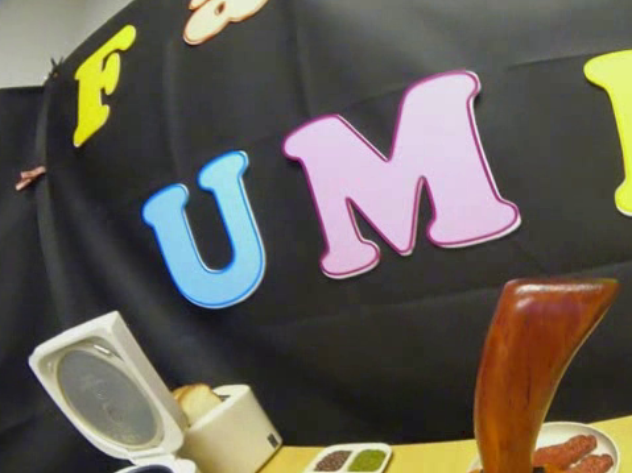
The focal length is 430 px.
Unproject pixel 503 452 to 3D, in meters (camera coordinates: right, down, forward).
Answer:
(0.045, 0.067, 0.092)

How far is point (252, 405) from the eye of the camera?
0.792 metres

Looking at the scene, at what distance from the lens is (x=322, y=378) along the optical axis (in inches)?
31.99

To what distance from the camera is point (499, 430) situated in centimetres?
9.3

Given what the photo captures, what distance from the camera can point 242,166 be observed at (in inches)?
32.36

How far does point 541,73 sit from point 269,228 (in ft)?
1.835

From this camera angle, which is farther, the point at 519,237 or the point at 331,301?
the point at 331,301

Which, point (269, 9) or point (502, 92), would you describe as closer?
point (502, 92)

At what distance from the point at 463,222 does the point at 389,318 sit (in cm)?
23.0

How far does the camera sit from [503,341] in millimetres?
93

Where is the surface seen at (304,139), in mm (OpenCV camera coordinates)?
(-32, -194, 747)

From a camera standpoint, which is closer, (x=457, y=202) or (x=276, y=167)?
(x=457, y=202)

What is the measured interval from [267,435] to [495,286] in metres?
0.568

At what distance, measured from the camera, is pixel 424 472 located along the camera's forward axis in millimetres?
516

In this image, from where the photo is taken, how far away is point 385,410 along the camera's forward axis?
75.6cm

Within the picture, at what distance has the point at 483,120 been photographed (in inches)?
23.37

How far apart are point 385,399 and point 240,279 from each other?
1.290ft
